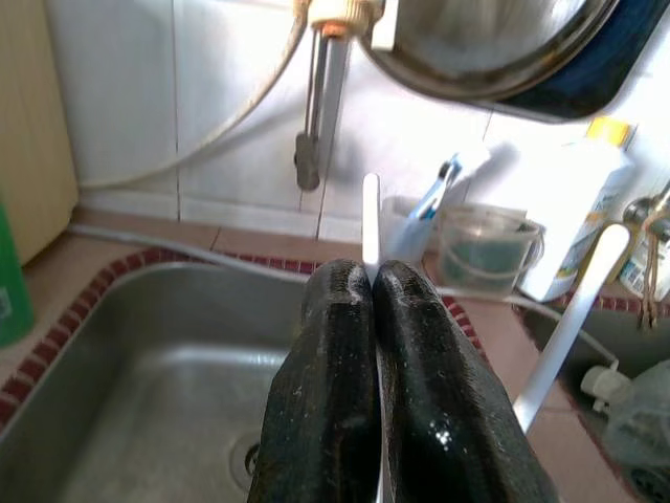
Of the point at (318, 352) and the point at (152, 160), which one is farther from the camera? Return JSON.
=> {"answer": "point at (152, 160)"}
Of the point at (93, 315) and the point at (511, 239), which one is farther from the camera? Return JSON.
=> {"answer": "point at (511, 239)"}
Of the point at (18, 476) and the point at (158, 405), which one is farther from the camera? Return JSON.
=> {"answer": "point at (158, 405)"}
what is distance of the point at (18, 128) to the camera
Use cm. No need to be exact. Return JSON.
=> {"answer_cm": 38}
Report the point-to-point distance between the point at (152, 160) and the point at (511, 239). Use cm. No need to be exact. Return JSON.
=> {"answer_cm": 45}
